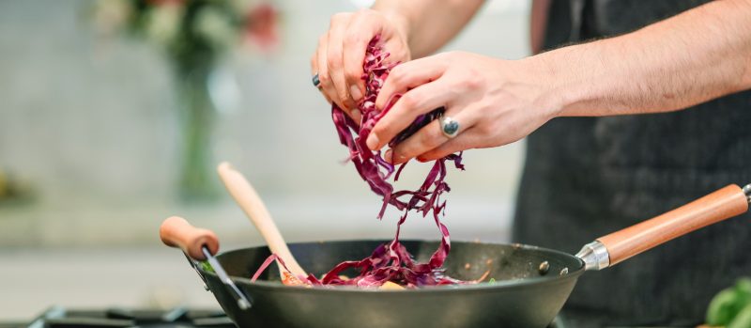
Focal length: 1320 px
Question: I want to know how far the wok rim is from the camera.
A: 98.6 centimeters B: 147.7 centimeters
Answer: A: 98.6 centimeters

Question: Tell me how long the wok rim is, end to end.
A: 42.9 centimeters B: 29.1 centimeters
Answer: B: 29.1 centimeters

